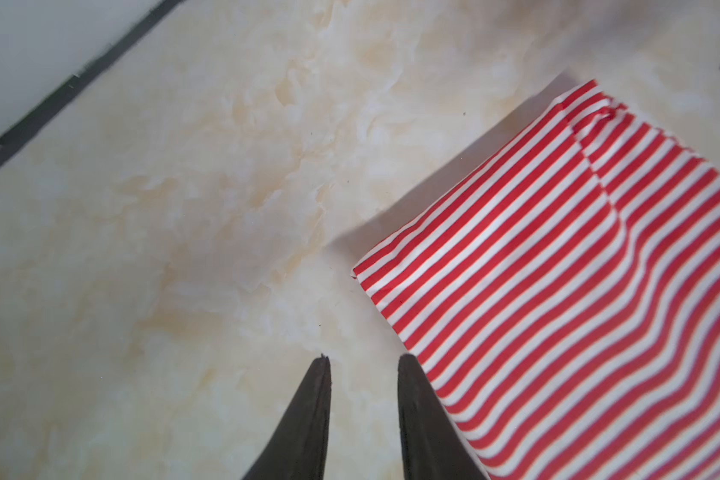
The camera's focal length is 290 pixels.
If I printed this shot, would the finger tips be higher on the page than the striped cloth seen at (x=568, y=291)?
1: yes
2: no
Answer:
2: no
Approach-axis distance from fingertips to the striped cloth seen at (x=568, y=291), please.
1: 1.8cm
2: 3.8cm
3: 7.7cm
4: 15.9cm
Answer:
3: 7.7cm
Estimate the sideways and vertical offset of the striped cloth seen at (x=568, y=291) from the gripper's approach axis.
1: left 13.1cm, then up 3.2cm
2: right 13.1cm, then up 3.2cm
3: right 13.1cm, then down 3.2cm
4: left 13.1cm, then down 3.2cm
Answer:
3: right 13.1cm, then down 3.2cm
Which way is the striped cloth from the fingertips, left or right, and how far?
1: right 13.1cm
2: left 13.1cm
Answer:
1: right 13.1cm
